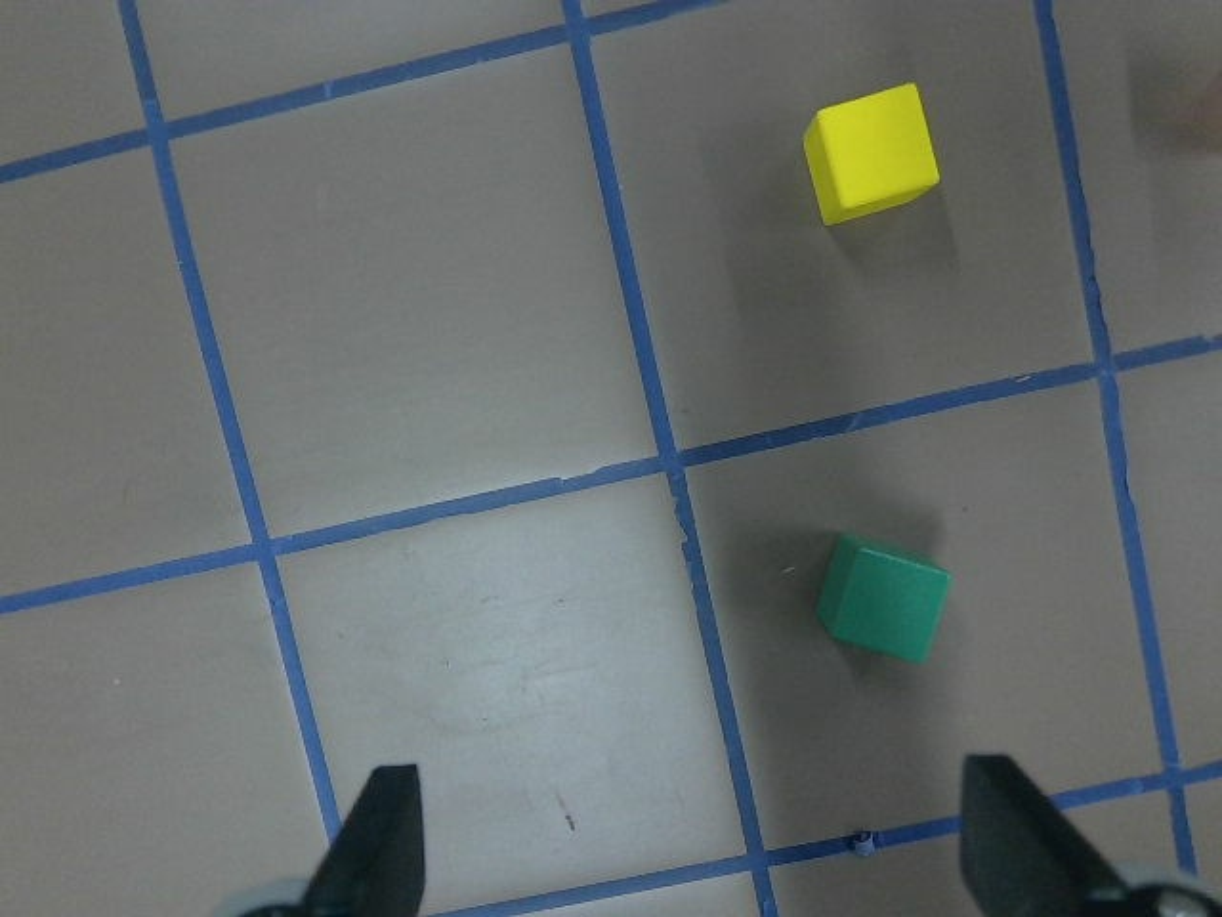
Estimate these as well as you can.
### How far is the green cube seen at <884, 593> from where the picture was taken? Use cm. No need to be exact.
45 centimeters

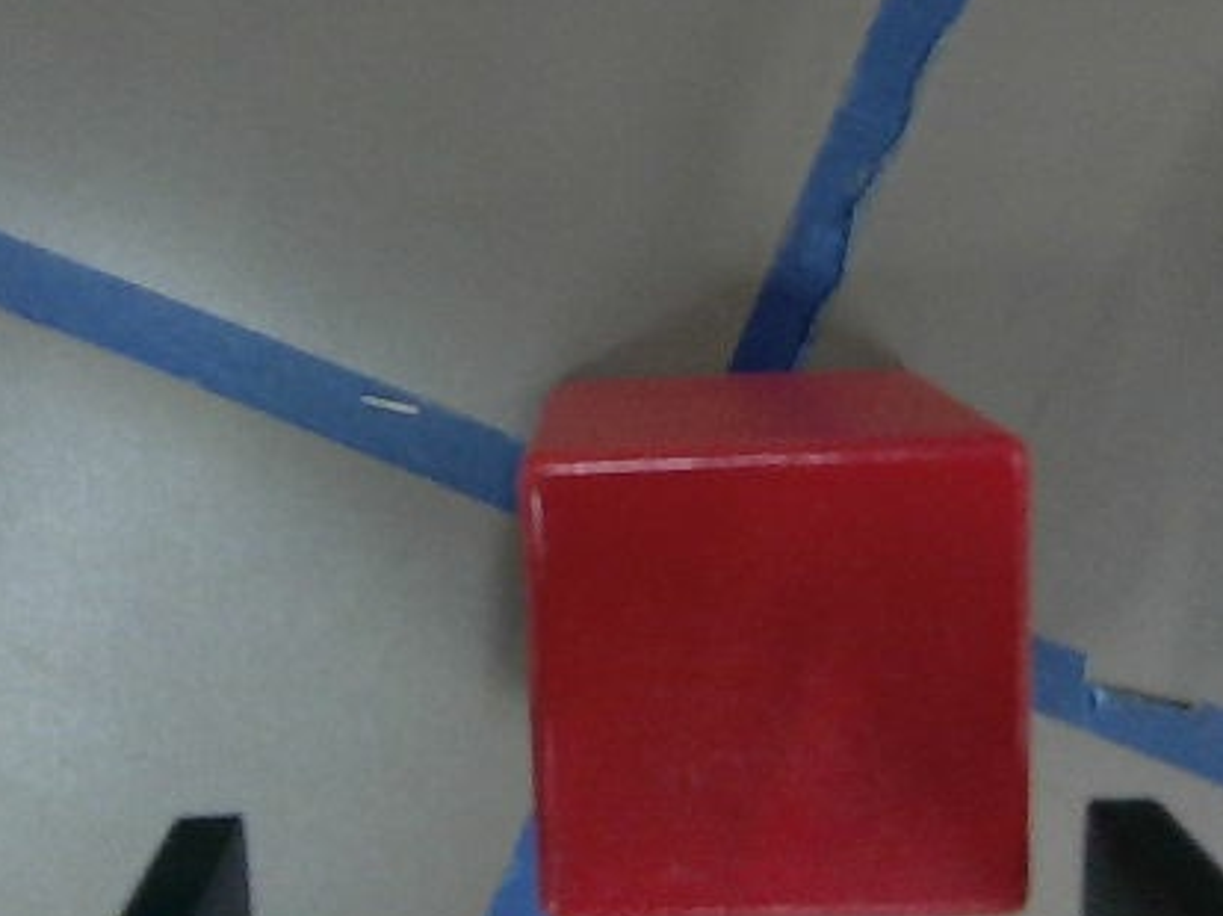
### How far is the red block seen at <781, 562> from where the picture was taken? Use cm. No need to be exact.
13 centimeters

